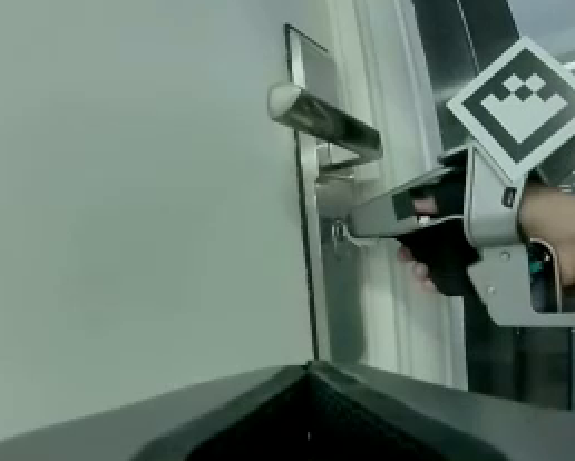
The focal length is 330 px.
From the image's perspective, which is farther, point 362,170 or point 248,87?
point 362,170

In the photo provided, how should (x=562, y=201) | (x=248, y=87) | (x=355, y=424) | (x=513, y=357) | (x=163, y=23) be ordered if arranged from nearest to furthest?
(x=355, y=424) < (x=562, y=201) < (x=163, y=23) < (x=248, y=87) < (x=513, y=357)

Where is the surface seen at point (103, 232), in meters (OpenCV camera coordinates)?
(-0.090, 0.002, 0.155)

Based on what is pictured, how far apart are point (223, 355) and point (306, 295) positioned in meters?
0.089

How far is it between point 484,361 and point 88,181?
2.252 ft

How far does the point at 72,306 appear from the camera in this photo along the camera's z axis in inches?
5.52

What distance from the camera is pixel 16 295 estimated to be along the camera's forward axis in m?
0.122

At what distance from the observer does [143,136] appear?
17.6 cm

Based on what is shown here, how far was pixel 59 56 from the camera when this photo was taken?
5.46 inches

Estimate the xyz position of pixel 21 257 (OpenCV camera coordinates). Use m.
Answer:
(-0.114, 0.013, 0.125)

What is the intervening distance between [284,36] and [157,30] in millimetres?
137

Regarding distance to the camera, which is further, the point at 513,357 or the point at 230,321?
the point at 513,357

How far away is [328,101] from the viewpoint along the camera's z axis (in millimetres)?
317

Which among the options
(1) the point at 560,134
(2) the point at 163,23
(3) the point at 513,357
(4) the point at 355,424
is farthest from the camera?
(3) the point at 513,357

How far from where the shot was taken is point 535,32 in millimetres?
531

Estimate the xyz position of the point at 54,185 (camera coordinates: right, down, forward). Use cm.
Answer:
(-10.8, -1.9, 13.8)

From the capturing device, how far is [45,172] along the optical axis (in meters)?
0.135

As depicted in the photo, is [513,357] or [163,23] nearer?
[163,23]

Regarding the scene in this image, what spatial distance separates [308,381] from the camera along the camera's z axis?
0.100m

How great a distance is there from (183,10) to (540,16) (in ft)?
2.438

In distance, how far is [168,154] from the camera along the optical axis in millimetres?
187

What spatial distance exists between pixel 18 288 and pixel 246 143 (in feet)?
0.545

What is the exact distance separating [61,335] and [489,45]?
0.838 m
